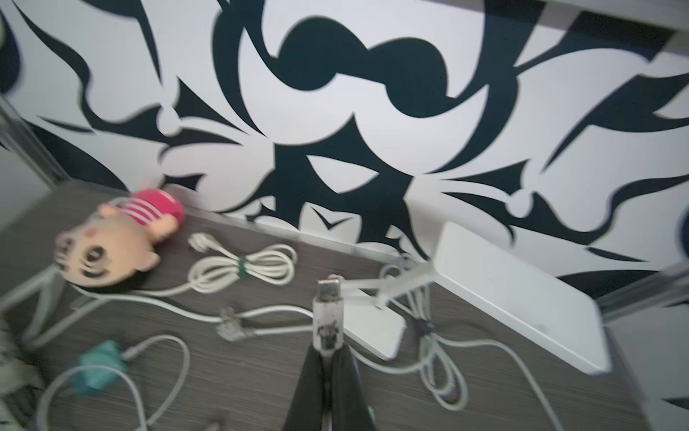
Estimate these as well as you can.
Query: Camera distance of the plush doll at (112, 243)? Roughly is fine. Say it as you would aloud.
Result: Thirty-four centimetres
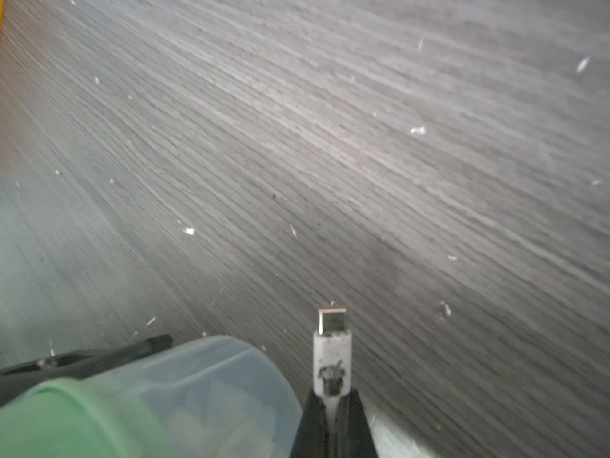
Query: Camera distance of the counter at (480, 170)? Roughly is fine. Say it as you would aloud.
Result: Eight centimetres
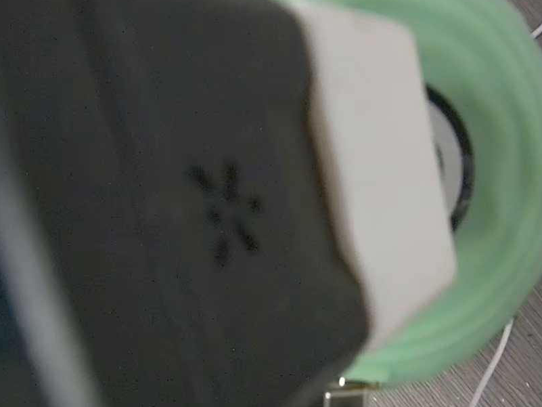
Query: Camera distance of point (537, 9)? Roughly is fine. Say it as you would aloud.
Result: Thirty-one centimetres
